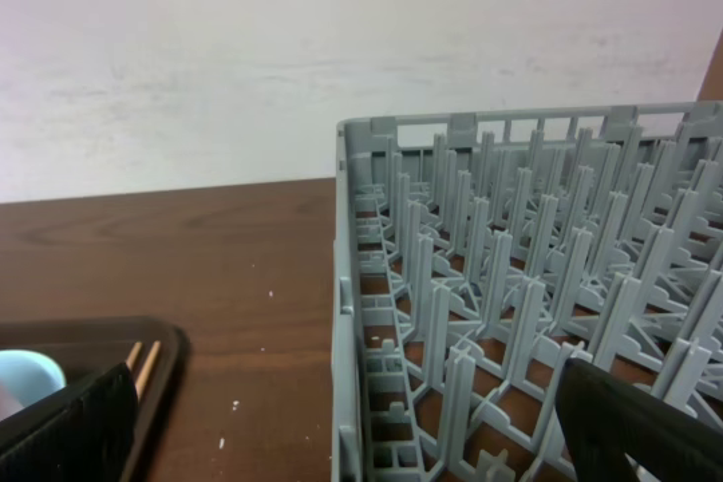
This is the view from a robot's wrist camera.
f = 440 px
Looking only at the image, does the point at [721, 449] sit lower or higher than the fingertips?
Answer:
Lower
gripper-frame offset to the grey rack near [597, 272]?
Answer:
Right 0.221 m / down 0.108 m / forward 0.253 m
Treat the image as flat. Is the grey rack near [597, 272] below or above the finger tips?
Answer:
Above
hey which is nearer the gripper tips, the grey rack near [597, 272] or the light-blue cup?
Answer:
Nearer: the light-blue cup
